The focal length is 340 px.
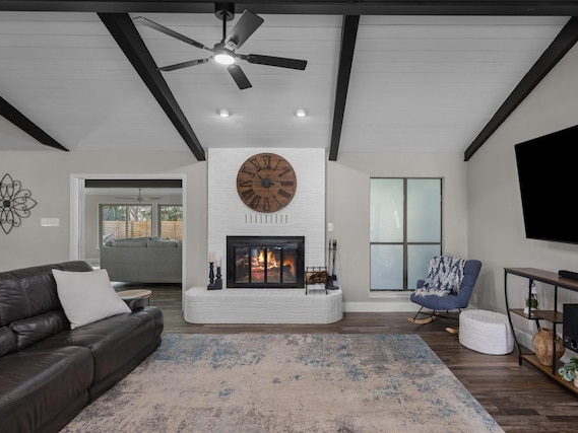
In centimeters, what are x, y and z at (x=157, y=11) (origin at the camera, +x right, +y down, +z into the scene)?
(-97, -151, 251)

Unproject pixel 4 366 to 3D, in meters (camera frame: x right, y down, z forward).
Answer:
(-1.66, 0.88, 1.96)

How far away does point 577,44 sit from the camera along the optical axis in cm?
294

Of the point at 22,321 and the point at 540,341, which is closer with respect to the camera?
the point at 22,321

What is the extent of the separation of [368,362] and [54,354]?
2.42 m

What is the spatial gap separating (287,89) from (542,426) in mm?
3412

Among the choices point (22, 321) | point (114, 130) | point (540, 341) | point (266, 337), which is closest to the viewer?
point (22, 321)

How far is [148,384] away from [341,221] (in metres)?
3.18

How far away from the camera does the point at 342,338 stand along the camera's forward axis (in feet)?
12.2

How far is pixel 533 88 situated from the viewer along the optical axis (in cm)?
347

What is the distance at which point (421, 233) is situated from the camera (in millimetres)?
5156

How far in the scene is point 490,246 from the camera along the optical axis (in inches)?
170

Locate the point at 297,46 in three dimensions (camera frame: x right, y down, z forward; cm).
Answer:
(7, -154, 311)

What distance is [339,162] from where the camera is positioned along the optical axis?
193 inches

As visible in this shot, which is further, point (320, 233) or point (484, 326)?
point (320, 233)

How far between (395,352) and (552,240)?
1681 millimetres

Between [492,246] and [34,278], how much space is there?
475 centimetres

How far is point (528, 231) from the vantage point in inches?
132

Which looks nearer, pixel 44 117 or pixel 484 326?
pixel 484 326

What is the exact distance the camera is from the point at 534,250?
11.5 feet

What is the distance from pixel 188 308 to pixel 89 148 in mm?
2703

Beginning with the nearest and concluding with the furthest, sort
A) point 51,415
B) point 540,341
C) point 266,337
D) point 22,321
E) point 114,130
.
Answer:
point 51,415
point 22,321
point 540,341
point 266,337
point 114,130

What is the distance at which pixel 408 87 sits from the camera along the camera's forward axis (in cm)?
361
